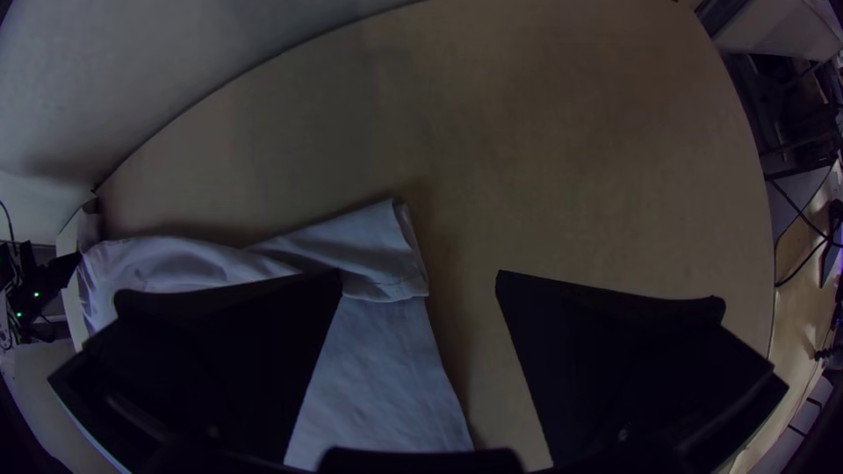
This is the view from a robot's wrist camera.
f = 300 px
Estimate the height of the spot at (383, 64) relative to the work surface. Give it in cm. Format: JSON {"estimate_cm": 0.0}
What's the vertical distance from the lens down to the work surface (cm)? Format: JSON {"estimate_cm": 17.2}
